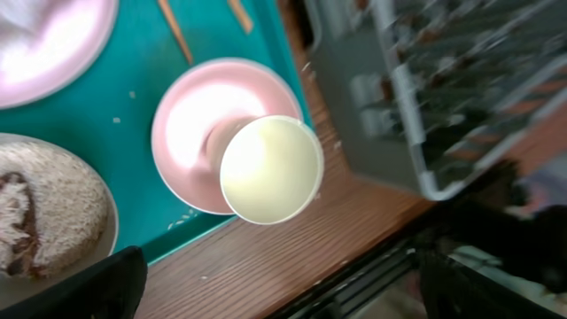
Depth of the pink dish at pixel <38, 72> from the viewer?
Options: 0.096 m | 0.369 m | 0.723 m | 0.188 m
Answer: 0.188 m
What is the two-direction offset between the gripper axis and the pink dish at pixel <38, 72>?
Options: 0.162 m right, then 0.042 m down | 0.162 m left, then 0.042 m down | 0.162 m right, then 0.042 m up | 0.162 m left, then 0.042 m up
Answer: 0.162 m left, then 0.042 m up
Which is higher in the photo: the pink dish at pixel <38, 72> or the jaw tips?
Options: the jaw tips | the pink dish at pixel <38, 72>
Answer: the pink dish at pixel <38, 72>
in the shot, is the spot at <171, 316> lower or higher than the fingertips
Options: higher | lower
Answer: lower
